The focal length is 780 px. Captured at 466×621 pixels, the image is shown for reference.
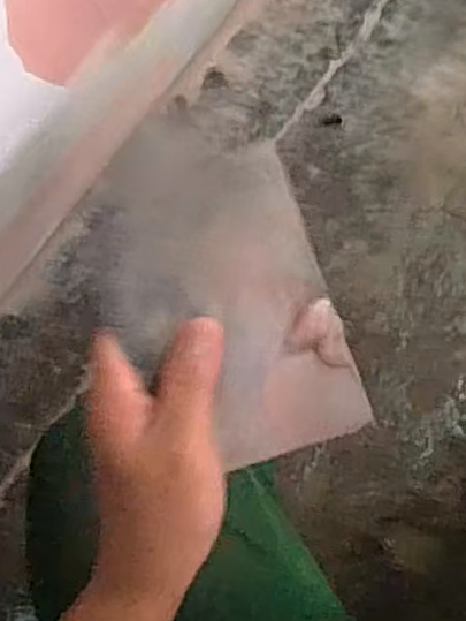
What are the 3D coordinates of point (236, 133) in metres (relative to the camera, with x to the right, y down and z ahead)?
(0.004, -0.201, 0.893)

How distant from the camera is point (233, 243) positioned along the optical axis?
351 millimetres

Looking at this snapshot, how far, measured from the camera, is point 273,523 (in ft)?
1.935

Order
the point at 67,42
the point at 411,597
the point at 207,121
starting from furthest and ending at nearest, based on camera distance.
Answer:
the point at 207,121
the point at 411,597
the point at 67,42

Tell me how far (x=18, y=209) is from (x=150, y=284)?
141 mm

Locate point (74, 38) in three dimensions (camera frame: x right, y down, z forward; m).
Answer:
(-0.069, -0.118, 0.343)

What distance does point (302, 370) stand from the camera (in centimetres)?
37.0

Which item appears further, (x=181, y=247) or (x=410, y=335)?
(x=410, y=335)

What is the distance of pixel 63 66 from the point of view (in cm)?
35.2

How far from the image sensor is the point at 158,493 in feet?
1.099

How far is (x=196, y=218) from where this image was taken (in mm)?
344

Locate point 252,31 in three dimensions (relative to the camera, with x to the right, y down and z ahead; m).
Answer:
(0.022, -0.320, 0.910)

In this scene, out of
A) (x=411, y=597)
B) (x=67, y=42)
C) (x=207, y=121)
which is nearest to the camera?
(x=67, y=42)

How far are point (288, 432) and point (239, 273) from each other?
0.081m

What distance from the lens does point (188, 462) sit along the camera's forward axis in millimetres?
337

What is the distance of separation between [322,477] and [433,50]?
490 millimetres

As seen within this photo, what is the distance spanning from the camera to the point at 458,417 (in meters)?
0.837

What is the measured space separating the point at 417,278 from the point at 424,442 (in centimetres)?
17.8

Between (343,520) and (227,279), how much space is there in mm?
549

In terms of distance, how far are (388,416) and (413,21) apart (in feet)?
1.445

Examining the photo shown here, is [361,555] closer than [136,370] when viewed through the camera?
No

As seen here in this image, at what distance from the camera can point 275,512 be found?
603mm
